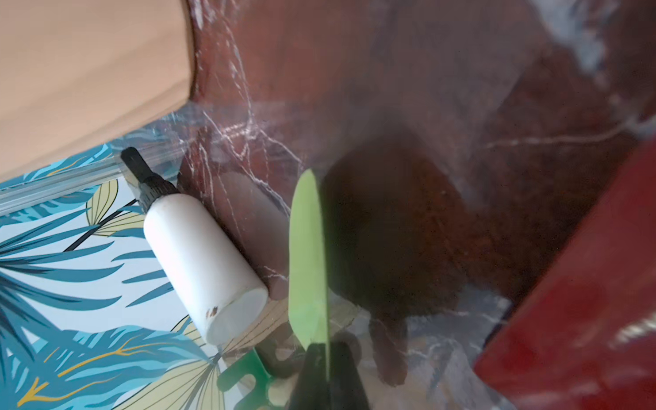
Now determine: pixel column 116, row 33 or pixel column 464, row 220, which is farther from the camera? pixel column 116, row 33
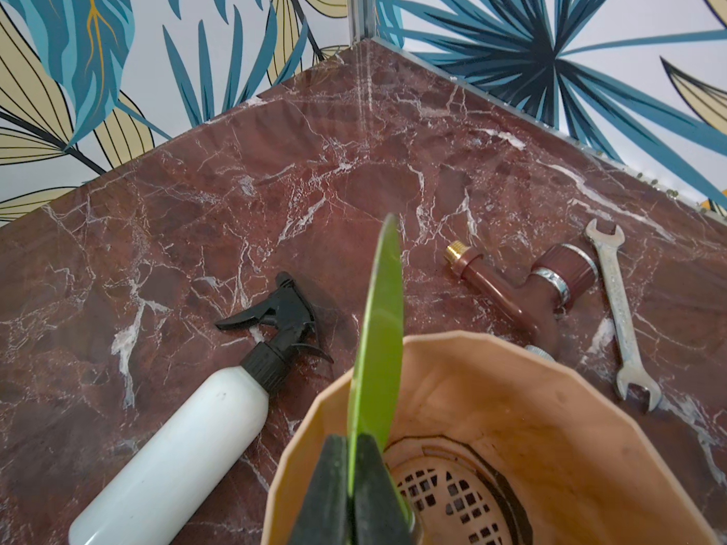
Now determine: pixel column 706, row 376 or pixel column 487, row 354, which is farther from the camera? pixel column 706, row 376
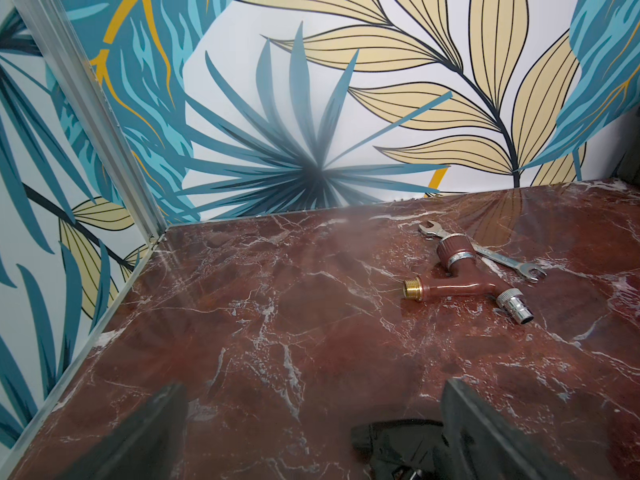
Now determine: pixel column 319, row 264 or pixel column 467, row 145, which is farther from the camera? pixel column 467, row 145
